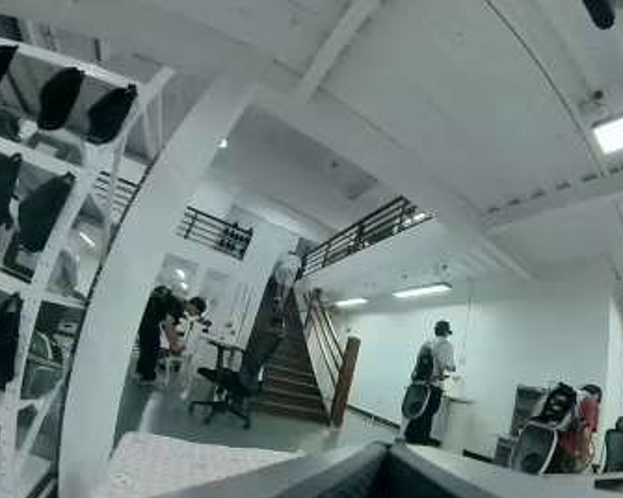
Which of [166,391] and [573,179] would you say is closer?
[573,179]

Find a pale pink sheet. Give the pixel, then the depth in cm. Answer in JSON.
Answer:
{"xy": [164, 476], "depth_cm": 60.2}

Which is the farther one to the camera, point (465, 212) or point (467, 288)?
point (467, 288)

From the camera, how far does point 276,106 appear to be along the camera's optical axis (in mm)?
1958

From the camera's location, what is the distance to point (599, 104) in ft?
3.673

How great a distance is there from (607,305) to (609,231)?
776 millimetres

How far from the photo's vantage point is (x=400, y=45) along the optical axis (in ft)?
4.881

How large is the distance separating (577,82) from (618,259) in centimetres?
219.7

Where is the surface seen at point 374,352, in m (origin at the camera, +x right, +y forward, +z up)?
(1.007, 4.337, -1.697)

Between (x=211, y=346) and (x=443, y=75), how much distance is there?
9.789 feet

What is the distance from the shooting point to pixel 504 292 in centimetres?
290.5

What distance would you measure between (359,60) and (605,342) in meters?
3.215

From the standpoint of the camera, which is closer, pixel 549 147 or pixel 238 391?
pixel 549 147

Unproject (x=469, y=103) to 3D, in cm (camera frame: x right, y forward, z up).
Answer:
(96.8, 160.8, 100.8)

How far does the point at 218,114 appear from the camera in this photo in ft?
5.746

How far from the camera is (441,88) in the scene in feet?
5.279

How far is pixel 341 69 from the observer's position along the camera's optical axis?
176.8 cm

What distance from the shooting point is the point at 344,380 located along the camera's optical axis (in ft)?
10.857
